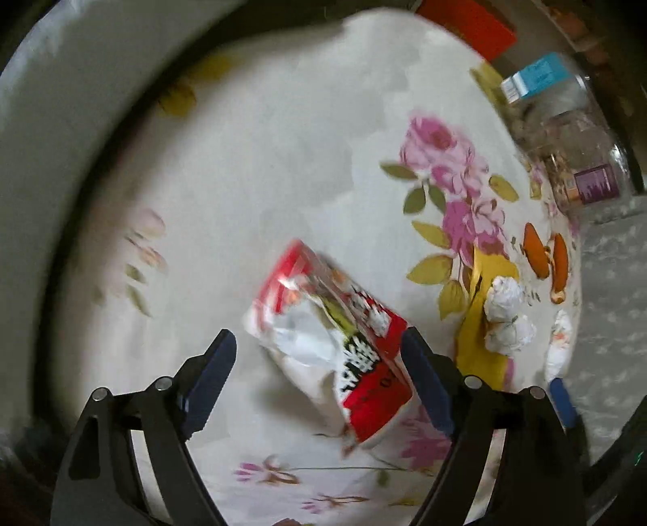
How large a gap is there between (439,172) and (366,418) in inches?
6.94

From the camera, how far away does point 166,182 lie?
13.0 cm

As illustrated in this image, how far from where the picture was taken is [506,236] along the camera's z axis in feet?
0.61

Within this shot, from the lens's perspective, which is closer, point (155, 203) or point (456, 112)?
point (155, 203)

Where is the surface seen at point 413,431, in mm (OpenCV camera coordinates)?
(77, 132, 160)

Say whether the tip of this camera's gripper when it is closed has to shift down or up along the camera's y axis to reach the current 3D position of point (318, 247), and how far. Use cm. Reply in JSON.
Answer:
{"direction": "up", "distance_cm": 4.7}

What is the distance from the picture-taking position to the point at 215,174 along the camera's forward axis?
5.39 inches

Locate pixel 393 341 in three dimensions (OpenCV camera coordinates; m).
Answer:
(0.041, 0.041, 0.131)

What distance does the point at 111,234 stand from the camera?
0.12 meters

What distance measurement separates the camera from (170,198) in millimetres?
130

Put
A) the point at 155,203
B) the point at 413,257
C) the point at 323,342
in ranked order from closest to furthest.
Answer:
the point at 323,342
the point at 155,203
the point at 413,257

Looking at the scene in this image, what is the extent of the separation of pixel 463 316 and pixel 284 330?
14.4cm

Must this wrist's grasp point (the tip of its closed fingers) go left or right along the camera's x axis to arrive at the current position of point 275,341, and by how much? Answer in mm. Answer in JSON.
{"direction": "left", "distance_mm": 20}

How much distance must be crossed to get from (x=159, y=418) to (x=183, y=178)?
0.440 ft

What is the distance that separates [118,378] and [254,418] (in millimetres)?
99

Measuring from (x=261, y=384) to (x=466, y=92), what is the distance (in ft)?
1.07

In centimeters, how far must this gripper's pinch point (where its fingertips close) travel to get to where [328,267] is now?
3.7

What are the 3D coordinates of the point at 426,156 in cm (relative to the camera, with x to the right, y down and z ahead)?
(8.4, -8.7, 16.8)

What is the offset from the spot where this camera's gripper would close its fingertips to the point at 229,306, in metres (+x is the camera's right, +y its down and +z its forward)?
(-0.051, -0.013, 0.006)

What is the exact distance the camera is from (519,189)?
0.19m

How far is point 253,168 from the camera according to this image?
0.14 m

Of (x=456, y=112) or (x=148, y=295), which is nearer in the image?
(x=148, y=295)

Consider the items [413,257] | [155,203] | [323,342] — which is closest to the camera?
[323,342]

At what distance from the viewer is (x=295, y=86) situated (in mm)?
151

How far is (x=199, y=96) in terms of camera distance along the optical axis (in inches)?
5.32

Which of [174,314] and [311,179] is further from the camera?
[311,179]

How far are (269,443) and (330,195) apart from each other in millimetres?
170
